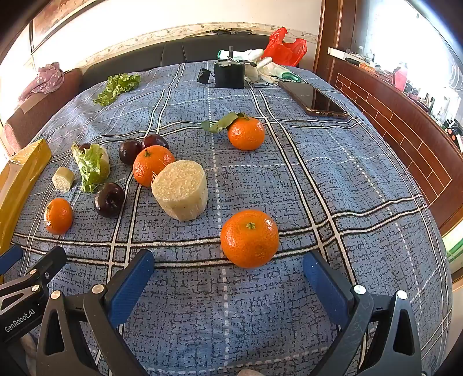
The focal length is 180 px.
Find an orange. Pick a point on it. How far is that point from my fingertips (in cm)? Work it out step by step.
Where the fingertips would meet: pixel (230, 248), depth ≈ 12.9 cm
Orange: pixel (249, 239), depth ≈ 9.4 cm
Forward = object depth − fingertip depth = 9.4 − 12.9 = -3.5 cm
Right of the fingertips ≈ 1.0 cm
Down from the fingertips ≈ -1.5 cm
Distance = √(forward² + right² + down²) = √((-3.5)² + 1.0² + (-1.5)²) = 3.9 cm
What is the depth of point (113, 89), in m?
0.340
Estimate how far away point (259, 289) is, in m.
0.099
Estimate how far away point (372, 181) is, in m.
0.138
